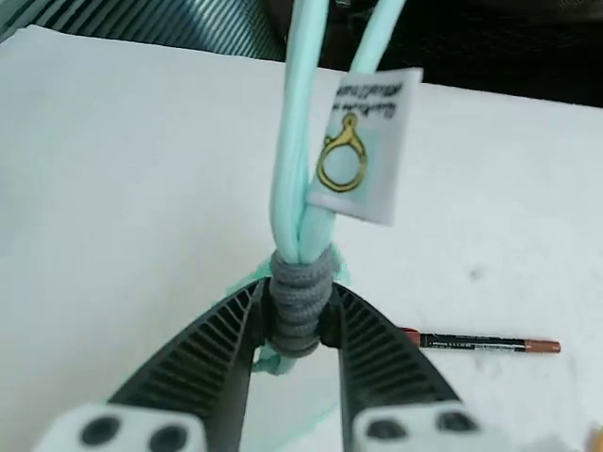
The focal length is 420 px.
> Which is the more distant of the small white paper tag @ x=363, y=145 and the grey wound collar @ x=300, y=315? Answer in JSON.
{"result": "grey wound collar"}
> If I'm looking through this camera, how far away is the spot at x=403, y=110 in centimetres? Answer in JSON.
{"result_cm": 9.6}
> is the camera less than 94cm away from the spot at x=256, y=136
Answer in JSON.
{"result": true}
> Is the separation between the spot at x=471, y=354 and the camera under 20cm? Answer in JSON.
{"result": false}
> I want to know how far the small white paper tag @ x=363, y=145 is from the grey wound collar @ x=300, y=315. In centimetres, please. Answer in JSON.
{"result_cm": 5.4}
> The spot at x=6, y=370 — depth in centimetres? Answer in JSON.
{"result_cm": 37.7}
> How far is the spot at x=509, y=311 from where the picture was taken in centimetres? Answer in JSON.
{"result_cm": 33.9}
